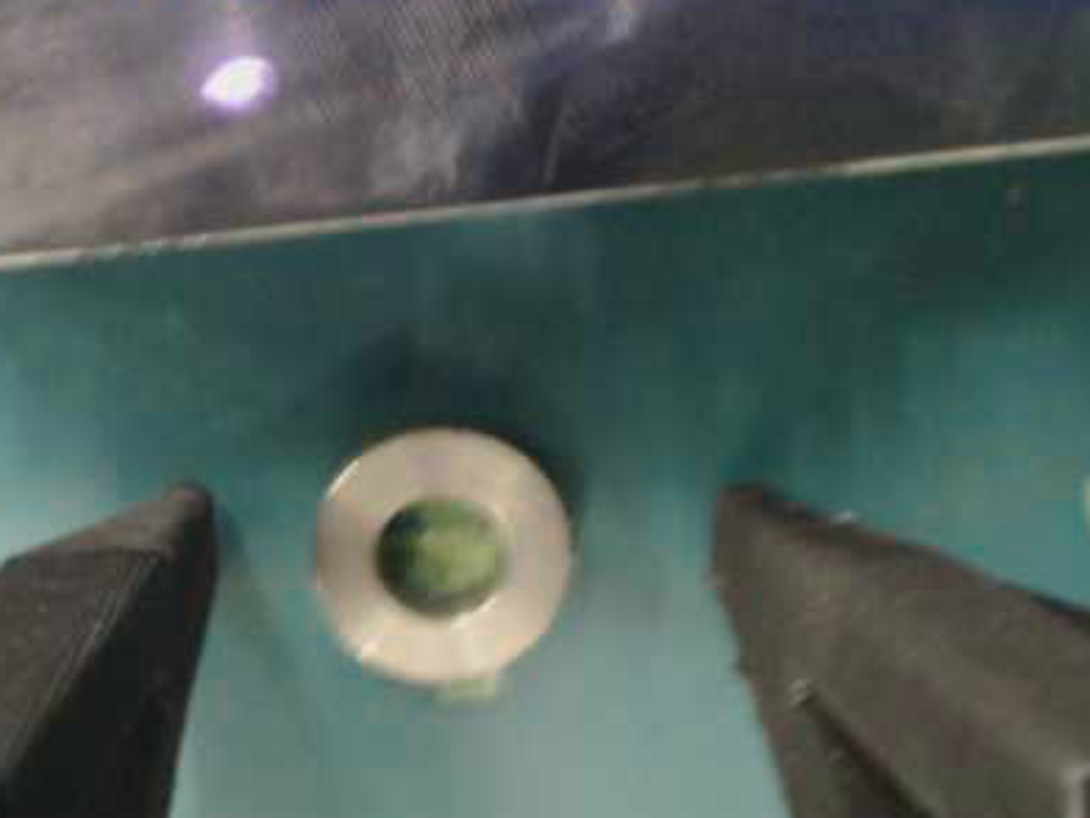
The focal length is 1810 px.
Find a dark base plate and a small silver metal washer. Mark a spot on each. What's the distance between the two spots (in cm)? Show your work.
Dark base plate: pixel (585, 68), depth ≈ 13.8 cm
Small silver metal washer: pixel (443, 555), depth ≈ 17.3 cm
Offset across the image ≈ 4.0 cm
Depth offset = 17.3 - 13.8 = 3.5 cm
Straight-line distance = sqrt(offset across the image^2 + depth offset^2) = sqrt(4.0^2 + 3.5^2) = 5.3 cm
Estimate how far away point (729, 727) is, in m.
0.178
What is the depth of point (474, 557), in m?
0.173
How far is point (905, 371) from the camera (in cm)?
16.7
